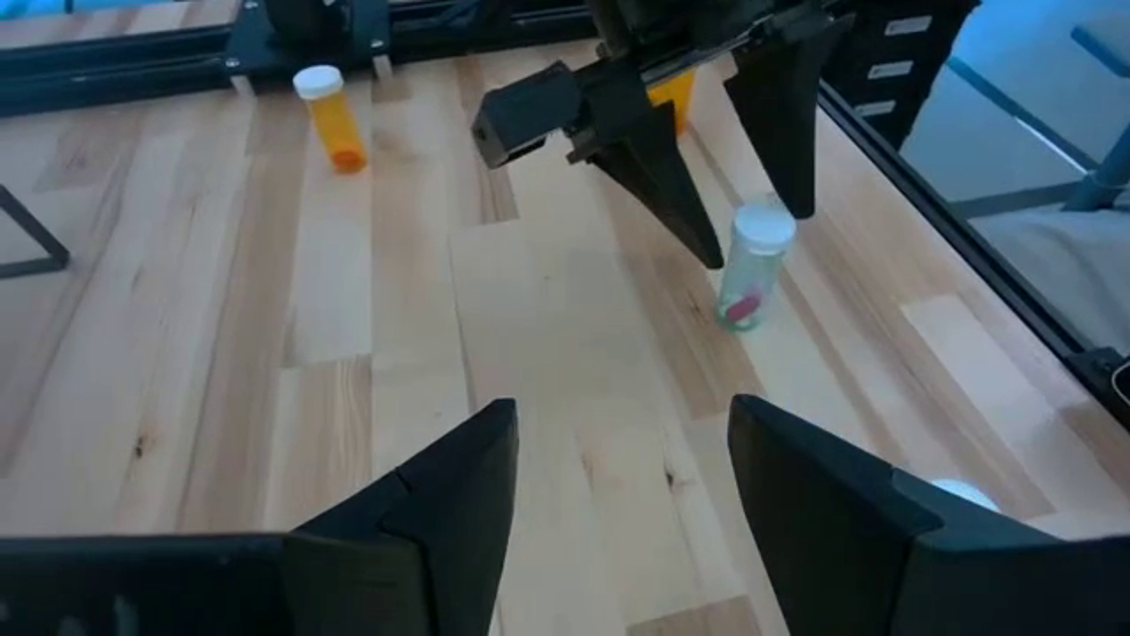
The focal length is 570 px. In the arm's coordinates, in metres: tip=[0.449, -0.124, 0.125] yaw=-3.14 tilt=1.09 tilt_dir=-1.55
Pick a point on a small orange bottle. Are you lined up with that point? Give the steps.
Small orange bottle: at (320, 82)
Going straight down, the gripper lands at: (608, 617)
Offset right in the picture ~ -0.159 m
Offset up in the picture ~ 0.267 m
Picture right, in the arm's axes = (cos(yaw), sin(yaw)) = (cos(-3.14), sin(-3.14)) = (-1.000, -0.002)
Picture up, in the arm's axes = (-sin(yaw), cos(yaw)) = (0.002, -1.000)
Move = offset right * picture right + offset up * picture up = -0.159 * (-1.000, -0.002) + 0.267 * (0.002, -1.000) = (0.160, -0.267) m
New position = tip + move = (0.449, -0.124) + (0.160, -0.267) = (0.609, -0.391) m
Distance to move = sqrt(0.160**2 + (-0.267)**2) = 0.311 m
Lined up (within 0.02 m)? 0.311 >= 0.02, so no
